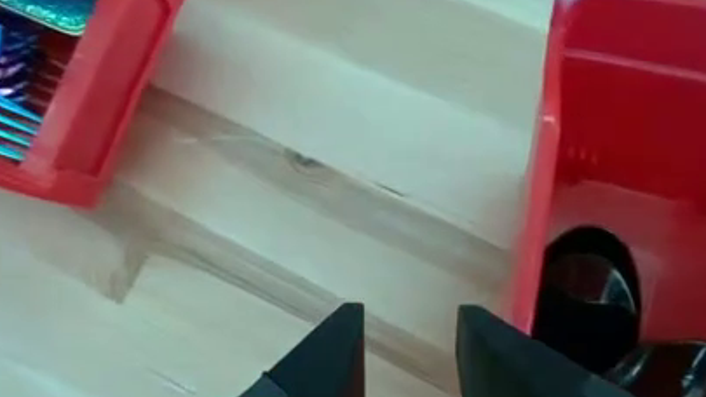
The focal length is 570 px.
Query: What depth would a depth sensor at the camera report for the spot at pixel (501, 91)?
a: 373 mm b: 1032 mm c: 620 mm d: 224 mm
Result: d
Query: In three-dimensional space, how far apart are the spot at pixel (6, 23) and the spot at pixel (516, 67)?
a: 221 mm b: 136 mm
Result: a
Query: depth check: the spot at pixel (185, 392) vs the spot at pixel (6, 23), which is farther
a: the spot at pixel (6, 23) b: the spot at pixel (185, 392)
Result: a
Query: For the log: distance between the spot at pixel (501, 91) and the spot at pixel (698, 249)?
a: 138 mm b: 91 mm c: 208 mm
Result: b
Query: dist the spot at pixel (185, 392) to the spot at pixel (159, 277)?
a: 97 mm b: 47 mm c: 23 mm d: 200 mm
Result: b
